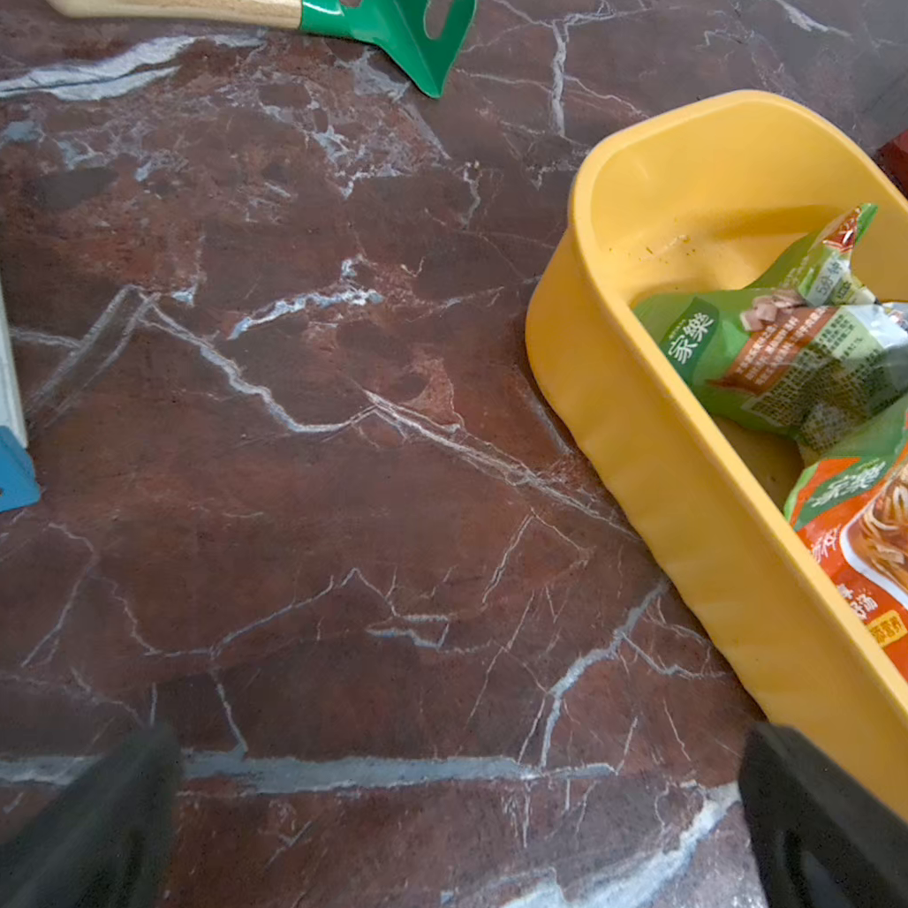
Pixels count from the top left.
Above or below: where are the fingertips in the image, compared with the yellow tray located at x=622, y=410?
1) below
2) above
1)
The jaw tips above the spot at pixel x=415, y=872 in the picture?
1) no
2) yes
2)
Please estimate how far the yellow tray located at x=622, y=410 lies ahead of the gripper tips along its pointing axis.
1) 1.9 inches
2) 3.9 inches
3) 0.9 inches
2)
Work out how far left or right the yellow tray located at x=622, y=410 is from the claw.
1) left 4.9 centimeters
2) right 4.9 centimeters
2)
